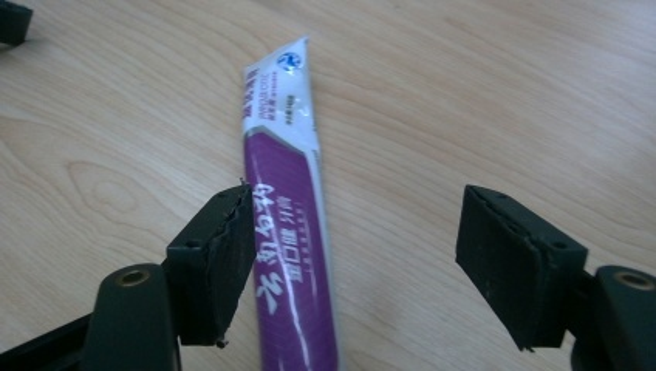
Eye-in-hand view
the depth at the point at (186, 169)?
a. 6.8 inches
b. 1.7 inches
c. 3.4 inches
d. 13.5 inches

a

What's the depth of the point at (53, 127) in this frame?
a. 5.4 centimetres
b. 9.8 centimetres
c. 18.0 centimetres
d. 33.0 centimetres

c

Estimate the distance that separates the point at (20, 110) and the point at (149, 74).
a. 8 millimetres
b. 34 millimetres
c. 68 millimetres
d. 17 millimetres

c

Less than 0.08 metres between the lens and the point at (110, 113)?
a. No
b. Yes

a

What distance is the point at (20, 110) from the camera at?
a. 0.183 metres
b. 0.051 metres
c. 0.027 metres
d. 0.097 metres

a

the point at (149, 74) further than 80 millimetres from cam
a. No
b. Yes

b

